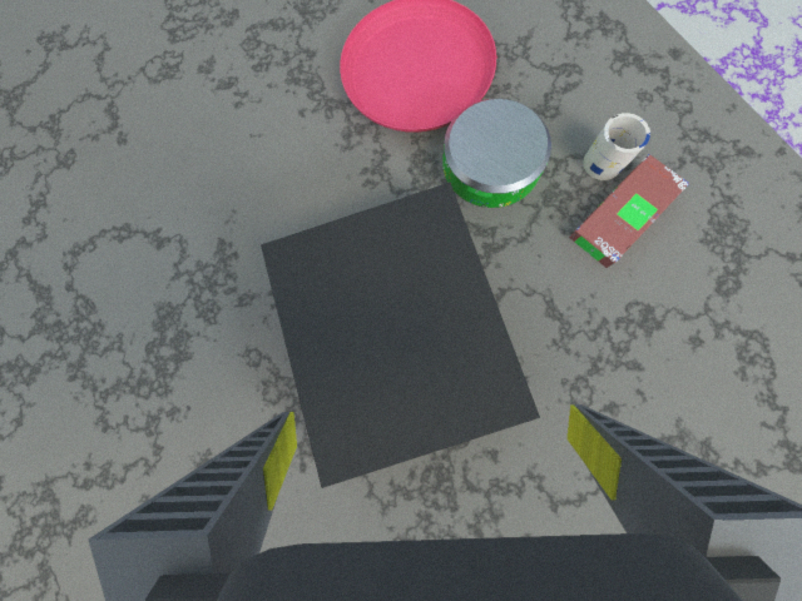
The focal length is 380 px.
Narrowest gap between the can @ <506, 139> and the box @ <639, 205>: 4.9 centimetres
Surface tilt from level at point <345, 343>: 0 deg
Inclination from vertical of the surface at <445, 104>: 90 deg
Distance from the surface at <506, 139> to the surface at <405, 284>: 15.0 centimetres
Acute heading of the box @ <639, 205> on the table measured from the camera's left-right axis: 45 deg
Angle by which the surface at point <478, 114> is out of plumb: 90 deg
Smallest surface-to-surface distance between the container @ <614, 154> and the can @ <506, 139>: 3.6 centimetres
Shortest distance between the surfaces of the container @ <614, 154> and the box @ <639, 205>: 0.7 centimetres
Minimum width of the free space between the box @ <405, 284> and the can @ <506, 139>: 2.0 centimetres
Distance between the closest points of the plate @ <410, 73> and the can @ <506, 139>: 0.4 centimetres
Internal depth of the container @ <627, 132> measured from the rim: 3.9 centimetres
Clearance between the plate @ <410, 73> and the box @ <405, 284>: 7.7 centimetres
